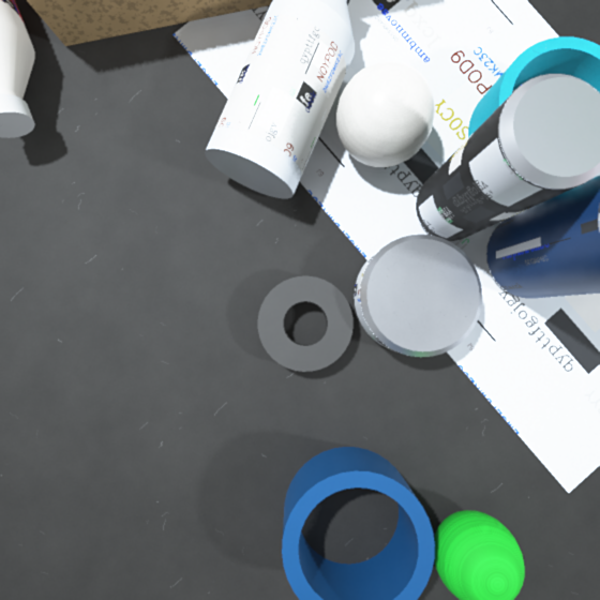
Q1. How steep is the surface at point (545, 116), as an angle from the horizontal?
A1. 0 deg

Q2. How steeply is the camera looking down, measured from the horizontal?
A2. 87 deg

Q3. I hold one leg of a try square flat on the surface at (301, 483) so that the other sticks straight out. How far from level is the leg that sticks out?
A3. 0 deg

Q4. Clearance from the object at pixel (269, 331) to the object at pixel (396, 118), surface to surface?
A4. 8.7 cm

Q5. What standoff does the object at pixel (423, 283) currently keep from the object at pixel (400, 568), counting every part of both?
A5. 7.7 cm

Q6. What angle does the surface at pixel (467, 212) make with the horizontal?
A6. 90 deg

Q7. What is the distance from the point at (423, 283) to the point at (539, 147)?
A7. 11.4 cm

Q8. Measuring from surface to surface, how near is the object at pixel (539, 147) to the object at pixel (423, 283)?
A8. 0.7 cm

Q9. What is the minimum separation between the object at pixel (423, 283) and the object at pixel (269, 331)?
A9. 0.5 cm

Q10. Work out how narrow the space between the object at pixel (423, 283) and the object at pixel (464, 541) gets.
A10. 11.1 cm

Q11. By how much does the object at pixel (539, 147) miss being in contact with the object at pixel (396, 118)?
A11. 1.9 cm

